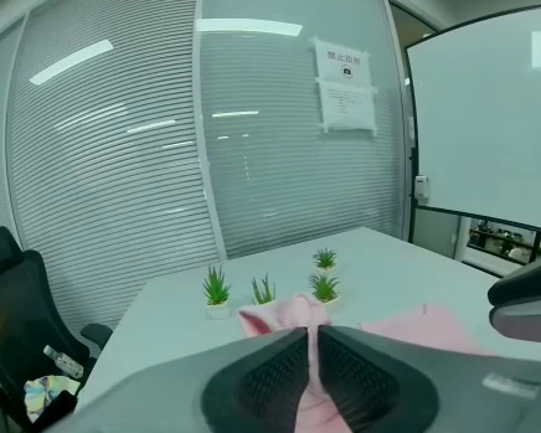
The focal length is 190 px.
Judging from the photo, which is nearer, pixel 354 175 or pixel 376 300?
pixel 376 300

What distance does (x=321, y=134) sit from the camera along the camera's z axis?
82.8cm

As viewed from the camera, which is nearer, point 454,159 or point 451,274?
point 451,274

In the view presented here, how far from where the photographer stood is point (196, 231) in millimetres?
782

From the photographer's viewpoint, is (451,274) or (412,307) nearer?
(412,307)

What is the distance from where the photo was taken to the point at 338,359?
0.076m

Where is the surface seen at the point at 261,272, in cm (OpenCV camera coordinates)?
(-3.3, 18.1, 59.7)

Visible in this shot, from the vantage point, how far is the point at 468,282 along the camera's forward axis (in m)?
0.293

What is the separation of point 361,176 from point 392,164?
0.823ft

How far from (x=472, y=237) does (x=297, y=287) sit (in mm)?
2227

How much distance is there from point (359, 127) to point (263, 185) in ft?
1.855

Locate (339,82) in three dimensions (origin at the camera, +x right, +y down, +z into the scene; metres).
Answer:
(0.304, -0.664, 0.782)

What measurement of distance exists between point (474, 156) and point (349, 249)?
27.09 inches

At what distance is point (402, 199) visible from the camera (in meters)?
0.984

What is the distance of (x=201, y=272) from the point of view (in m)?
0.677

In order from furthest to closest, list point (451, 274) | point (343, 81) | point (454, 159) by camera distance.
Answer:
1. point (343, 81)
2. point (454, 159)
3. point (451, 274)

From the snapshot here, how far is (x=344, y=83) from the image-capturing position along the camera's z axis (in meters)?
0.786

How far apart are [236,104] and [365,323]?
864 millimetres

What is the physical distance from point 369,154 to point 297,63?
0.574 m

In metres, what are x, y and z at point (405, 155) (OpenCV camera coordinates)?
(0.785, -0.390, 0.928)

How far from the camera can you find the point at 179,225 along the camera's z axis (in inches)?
30.05

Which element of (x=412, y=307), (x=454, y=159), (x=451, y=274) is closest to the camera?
(x=412, y=307)

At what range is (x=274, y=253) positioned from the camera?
72.4 cm
